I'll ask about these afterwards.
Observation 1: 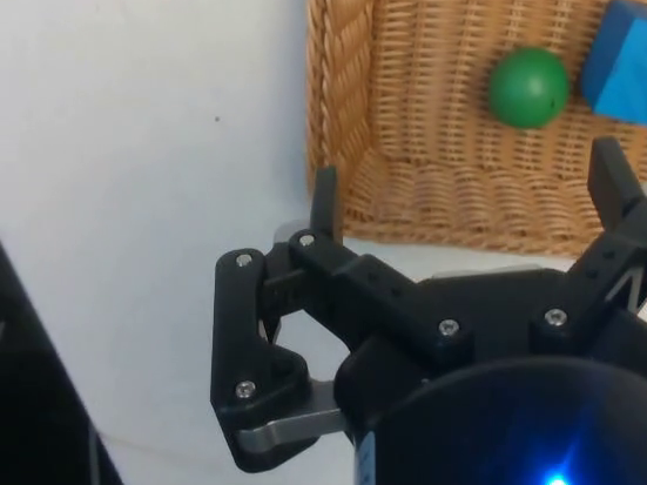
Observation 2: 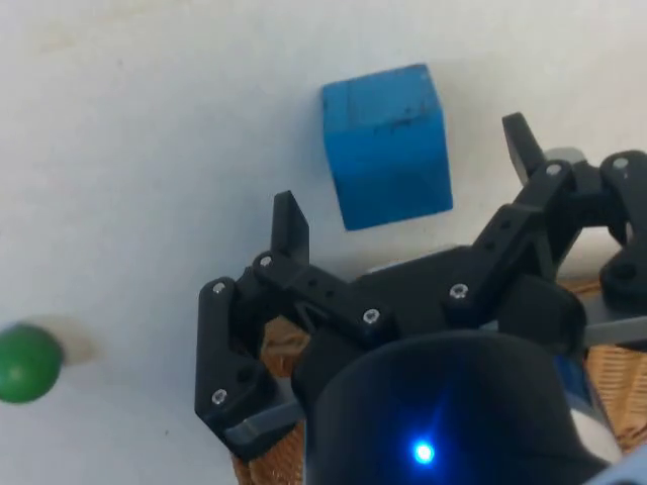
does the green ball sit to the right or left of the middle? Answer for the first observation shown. right
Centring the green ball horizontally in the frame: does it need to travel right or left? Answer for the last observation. right
